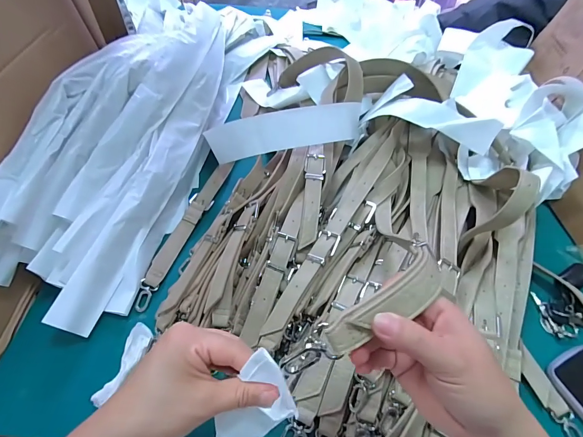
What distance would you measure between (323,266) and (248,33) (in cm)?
75.8

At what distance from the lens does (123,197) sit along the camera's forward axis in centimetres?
46.5

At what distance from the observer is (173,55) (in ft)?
1.881

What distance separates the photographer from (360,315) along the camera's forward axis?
8.11 inches

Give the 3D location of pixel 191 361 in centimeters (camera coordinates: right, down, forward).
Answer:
(-6.8, 9.7, 21.8)

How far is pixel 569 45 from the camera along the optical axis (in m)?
0.639

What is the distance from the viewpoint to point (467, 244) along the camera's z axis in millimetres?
460

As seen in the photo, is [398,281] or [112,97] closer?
[398,281]

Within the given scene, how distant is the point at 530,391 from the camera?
39.0 centimetres

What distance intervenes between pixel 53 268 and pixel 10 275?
0.150 ft

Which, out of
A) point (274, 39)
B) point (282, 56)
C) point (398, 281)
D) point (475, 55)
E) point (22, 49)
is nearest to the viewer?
point (398, 281)

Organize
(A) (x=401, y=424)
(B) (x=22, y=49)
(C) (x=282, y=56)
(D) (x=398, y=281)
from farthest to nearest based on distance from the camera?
(C) (x=282, y=56), (B) (x=22, y=49), (A) (x=401, y=424), (D) (x=398, y=281)

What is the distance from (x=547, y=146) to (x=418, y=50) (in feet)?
1.307

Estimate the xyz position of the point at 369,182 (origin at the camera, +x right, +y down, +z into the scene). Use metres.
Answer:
(0.123, -0.057, 0.506)

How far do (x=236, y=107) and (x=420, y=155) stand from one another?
0.416m

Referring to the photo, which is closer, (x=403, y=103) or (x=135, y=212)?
(x=135, y=212)

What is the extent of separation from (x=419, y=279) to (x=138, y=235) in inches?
15.71

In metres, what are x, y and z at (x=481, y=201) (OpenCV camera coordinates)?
(0.310, -0.028, 0.528)

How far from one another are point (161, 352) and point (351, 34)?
100.9cm

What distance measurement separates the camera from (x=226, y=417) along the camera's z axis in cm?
25.1

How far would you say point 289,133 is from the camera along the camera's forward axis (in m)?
0.522

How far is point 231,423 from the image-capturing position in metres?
0.249

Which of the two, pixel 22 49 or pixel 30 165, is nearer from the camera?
pixel 30 165
